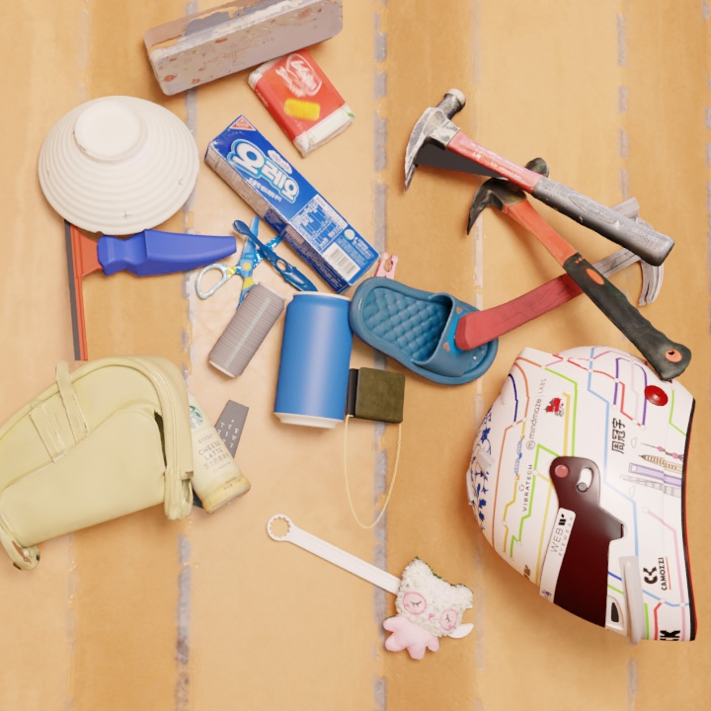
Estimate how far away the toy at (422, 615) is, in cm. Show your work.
Opposite edges: (417, 557), (417, 659)
Real size across the view ~ 11.6 cm
Size in pixels = 659 - 557 = 102 px
Focal length ~ 910 px
Distance from the camera = focal length * real size / size in pixels = 910 * 11.6 / 102 = 103.5 cm
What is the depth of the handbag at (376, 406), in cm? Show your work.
Opposite edges: (374, 368), (368, 530)
Real size across the view ~ 18.5 cm
Size in pixels = sqrt((374 - 368)**2 + (530 - 368)**2) = 162 px
Distance from the camera = focal length * real size / size in pixels = 910 * 18.5 / 162 = 103.9 cm
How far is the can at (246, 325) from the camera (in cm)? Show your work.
Opposite edges: (273, 291), (219, 372)
Real size across the view ~ 10.9 cm
Size in pixels = sqrt((273 - 219)**2 + (372 - 291)**2) = 97 px
Distance from the camera = focal length * real size / size in pixels = 910 * 10.9 / 97 = 102.3 cm
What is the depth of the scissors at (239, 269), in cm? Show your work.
Opposite edges: (259, 223), (194, 292)
Real size across the view ~ 10.9 cm
Size in pixels = sqrt((259 - 194)**2 + (292 - 223)**2) = 95 px
Distance from the camera = focal length * real size / size in pixels = 910 * 10.9 / 95 = 104.4 cm
